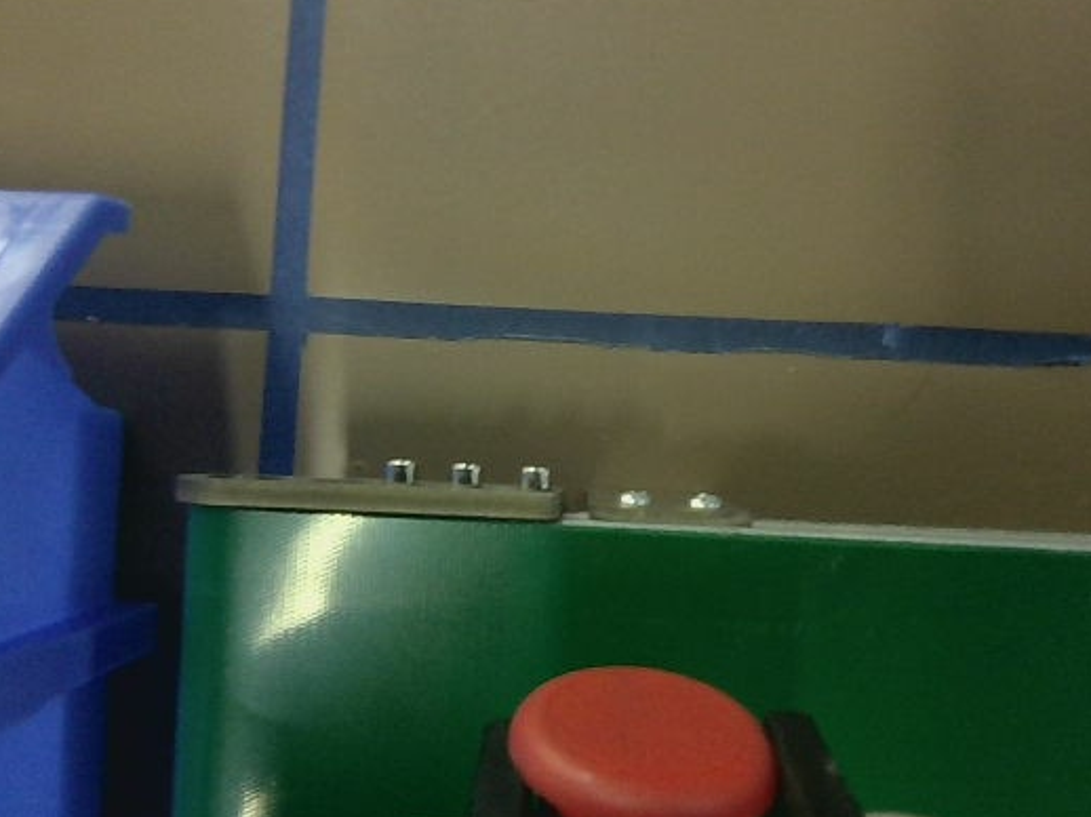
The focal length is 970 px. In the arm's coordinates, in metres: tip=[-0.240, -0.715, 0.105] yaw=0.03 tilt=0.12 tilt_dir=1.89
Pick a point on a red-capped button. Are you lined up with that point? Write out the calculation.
Red-capped button: at (643, 759)
Where the gripper would land: (643, 776)
Error right in the picture ≈ -0.002 m
Error up in the picture ≈ 0.013 m
Picture right, in the arm's axes = (cos(yaw), sin(yaw)) = (cos(0.03), sin(0.03)) = (1.000, 0.030)
Picture up, in the arm's axes = (-sin(yaw), cos(yaw)) = (-0.030, 1.000)
Move = error right · picture right + error up · picture up = -0.002 · (1.000, 0.030) + 0.013 · (-0.030, 1.000) = (-0.002, 0.013) m
New position = tip + move = (-0.240, -0.715) + (-0.002, 0.013) = (-0.242, -0.702) m
Distance to move = √((-0.002)² + 0.013²) = 0.013 m
Lined up (within 0.02 m)? 0.013 < 0.02, so yes
